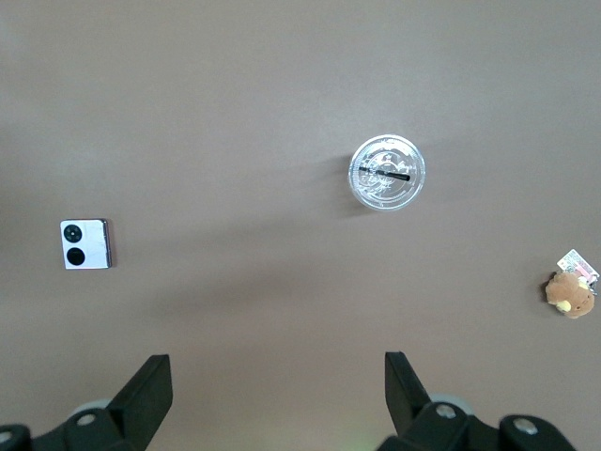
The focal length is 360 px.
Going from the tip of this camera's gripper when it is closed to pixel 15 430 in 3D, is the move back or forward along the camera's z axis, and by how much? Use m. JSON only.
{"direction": "back", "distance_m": 0.065}

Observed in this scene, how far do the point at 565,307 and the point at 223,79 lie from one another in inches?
26.72

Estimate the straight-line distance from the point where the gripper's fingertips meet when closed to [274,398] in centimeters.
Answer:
57.5

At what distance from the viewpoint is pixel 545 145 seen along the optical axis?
1.942ft

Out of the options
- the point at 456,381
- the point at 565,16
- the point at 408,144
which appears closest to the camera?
the point at 408,144

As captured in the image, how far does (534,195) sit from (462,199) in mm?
121

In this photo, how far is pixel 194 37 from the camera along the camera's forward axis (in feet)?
1.890

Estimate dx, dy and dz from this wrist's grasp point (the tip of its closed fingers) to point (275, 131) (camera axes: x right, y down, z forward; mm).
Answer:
(-34, -217, 434)

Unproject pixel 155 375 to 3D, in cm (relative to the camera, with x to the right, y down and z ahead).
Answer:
(-5.4, 5.5, 13.3)

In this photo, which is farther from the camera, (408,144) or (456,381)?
(456,381)

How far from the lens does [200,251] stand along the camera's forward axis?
2.076 feet

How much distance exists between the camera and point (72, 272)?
0.643 m

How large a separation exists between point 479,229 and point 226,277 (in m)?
0.443

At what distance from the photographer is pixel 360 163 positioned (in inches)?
18.80

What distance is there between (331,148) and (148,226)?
341 mm

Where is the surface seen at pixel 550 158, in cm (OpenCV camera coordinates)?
(41.0, -11.4, 59.5)

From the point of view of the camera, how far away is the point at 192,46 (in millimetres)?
579

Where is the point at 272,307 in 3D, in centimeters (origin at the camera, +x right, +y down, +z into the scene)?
(-5.3, 14.3, 64.7)

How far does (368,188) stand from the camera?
480mm

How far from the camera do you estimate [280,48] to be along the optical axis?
57.6 cm

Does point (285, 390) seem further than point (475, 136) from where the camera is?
Yes

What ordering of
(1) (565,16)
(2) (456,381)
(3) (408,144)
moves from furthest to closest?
(2) (456,381)
(1) (565,16)
(3) (408,144)

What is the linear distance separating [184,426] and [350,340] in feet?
1.181

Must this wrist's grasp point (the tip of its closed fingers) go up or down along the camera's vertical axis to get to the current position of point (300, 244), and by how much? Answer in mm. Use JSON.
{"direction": "up", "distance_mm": 29}

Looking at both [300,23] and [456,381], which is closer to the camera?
[300,23]

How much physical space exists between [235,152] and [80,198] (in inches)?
11.09

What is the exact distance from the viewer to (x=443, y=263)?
0.627 metres
